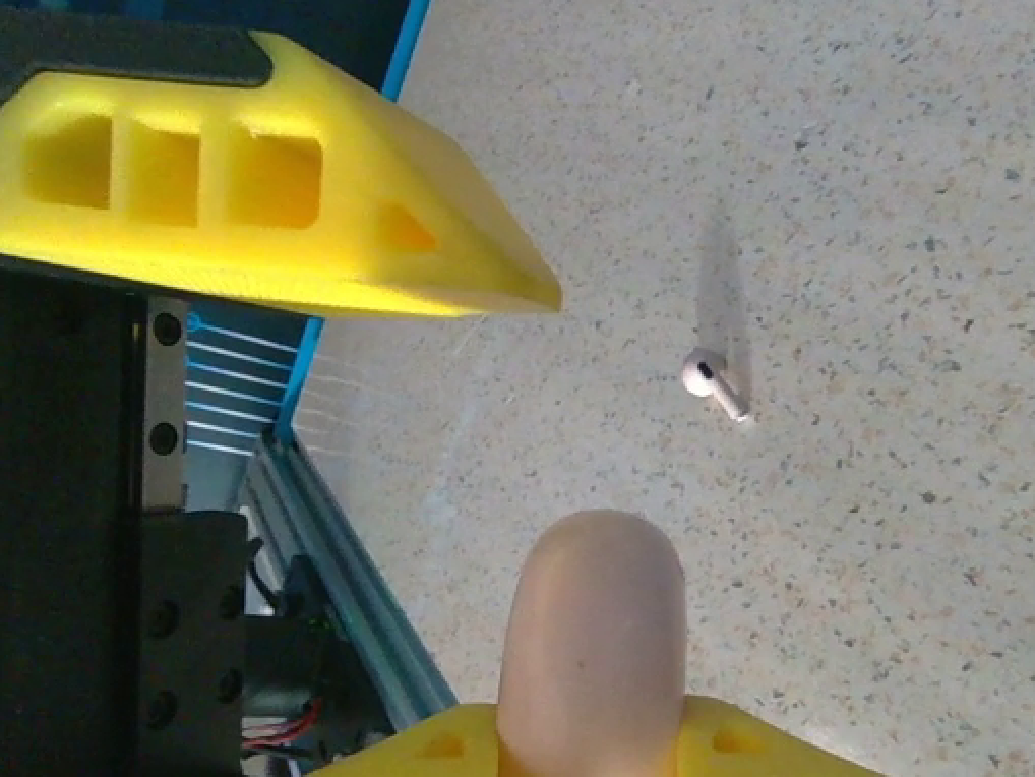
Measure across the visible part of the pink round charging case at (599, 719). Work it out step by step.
Actual size ≈ 1.9 cm
Opposite edges: (496, 709), (680, 728)
Size in the image = √((680 − 496)² + (728 − 709)²) = 185 px
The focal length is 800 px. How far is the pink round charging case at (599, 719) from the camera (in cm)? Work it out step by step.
Distance = focal length × actual size ÷ size in the image = 800 × 1.9 ÷ 185 = 8.2 cm
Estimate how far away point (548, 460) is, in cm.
36.7
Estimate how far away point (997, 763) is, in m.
0.189
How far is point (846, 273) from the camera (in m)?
0.252
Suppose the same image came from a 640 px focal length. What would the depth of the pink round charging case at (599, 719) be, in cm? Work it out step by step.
Distance = focal length × actual size ÷ size in the image = 640 × 1.9 ÷ 185 = 6.6 cm
